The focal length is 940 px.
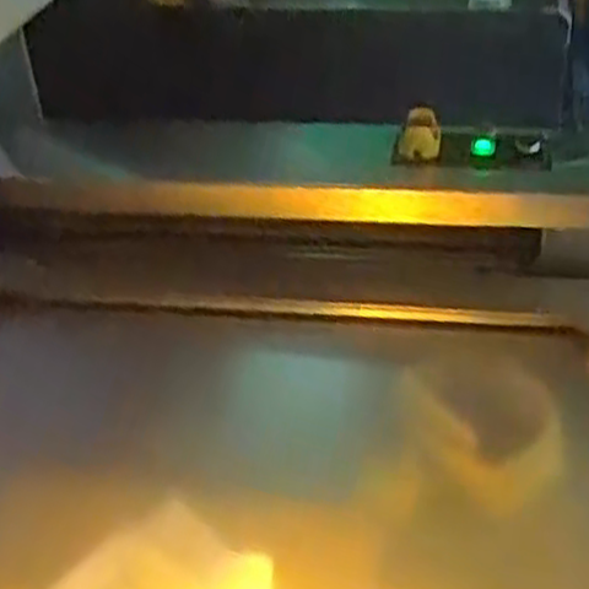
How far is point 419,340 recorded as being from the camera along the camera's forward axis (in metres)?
1.04

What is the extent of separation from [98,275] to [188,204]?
0.456ft

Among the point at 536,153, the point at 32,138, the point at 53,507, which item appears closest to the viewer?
the point at 53,507

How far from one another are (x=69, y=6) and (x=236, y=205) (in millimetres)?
401

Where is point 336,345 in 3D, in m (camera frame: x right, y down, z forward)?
(0.049, 0.058, 1.080)

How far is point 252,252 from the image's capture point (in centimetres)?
105.6

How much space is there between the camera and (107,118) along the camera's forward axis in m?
1.38

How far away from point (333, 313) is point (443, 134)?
0.24 metres

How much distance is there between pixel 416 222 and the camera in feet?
3.47

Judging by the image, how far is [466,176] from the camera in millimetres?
1098

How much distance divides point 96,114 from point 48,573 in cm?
70.0

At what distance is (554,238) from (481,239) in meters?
0.08

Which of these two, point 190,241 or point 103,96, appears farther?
point 103,96

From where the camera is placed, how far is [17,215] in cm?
114.6

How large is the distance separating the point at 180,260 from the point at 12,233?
21.5cm

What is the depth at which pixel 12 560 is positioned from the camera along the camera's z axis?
0.91 metres

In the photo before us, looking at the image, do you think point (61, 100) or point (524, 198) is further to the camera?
point (61, 100)

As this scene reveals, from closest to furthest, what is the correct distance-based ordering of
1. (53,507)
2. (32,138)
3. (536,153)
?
(53,507), (536,153), (32,138)

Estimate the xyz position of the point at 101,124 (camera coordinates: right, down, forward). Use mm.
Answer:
(-283, -250, 1394)

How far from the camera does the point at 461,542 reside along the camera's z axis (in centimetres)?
103.5

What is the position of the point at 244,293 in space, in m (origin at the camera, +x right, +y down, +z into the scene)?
(-0.055, -0.001, 1.063)

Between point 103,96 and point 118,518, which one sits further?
point 103,96

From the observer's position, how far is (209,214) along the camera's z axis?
109.7 centimetres
